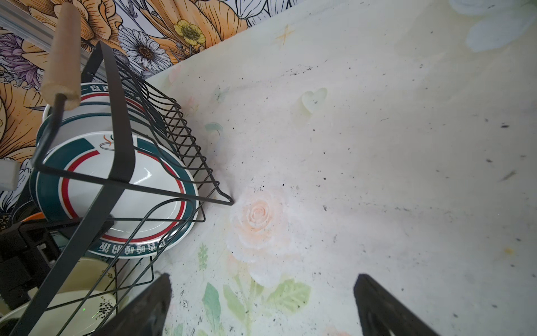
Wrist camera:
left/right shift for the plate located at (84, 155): Left by 210 mm.
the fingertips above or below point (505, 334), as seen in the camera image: Above.
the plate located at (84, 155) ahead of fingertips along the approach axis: 152 mm.
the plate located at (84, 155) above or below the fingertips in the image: Above.
